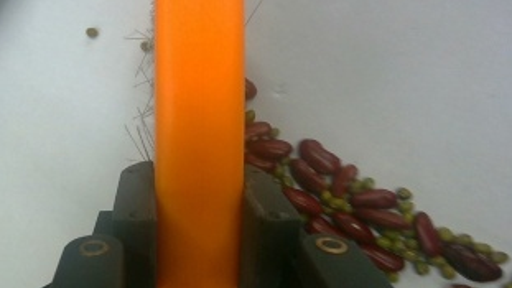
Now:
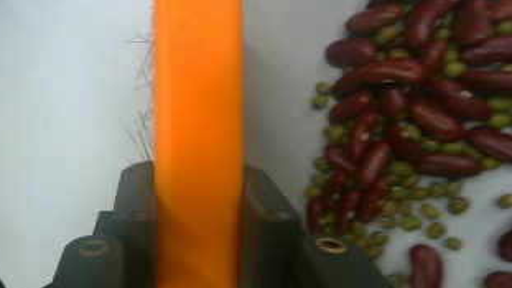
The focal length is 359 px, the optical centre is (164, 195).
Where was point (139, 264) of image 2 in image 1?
on the gripper
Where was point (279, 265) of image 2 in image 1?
on the gripper
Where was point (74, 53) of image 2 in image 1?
[17, 177]
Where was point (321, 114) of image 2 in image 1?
hidden
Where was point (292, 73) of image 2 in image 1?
hidden
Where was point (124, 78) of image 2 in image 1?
[72, 204]
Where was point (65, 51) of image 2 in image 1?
[6, 175]
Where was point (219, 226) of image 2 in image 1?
moved
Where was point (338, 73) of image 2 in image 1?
hidden
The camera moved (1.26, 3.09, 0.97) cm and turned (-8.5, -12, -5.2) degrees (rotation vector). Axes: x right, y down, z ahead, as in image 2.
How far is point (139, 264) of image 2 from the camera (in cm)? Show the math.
In image 1: it moves with the camera, so can't triangulate
Depth by eye ≈ 6.7 cm
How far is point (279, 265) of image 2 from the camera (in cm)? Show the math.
In image 1: it moves with the camera, so can't triangulate
Depth by eye ≈ 7.0 cm
